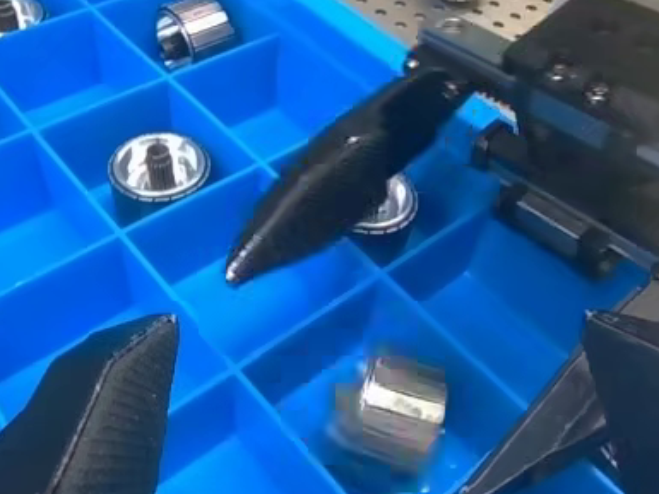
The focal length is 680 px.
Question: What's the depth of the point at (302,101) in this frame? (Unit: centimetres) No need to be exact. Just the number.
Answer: 27

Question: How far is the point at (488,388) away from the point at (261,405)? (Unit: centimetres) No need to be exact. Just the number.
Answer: 6

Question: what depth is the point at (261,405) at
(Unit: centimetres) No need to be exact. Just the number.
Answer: 16

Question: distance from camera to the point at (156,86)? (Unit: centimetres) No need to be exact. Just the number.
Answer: 24

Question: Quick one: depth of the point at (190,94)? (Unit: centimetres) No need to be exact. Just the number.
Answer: 24

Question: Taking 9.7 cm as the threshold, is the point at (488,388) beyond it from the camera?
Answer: yes

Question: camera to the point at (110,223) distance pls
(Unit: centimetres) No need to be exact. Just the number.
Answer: 20

